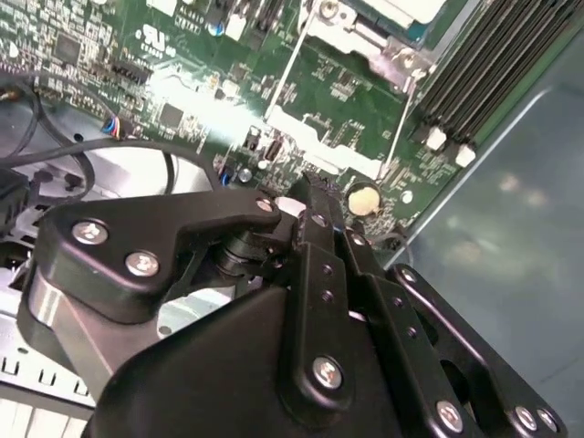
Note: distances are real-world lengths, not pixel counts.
Q1. Tell me the distance between point (x=464, y=68) and point (x=566, y=278). Spell it out.
A1. Twelve centimetres

Q2. Determine whether point (x=540, y=244) or point (x=255, y=161) is closer to the camera.
A2. Point (x=540, y=244)

Q3. how far away is point (x=566, y=278) from the camera in this shot
Spell it out.
A3. Eighteen centimetres

Q4. Please report the distance between the lens and point (x=18, y=346). Spell it out.
A4. Eighteen centimetres

Q5. In this picture, how far from the camera is point (x=178, y=82)? Spell it out.
A5. Nineteen centimetres

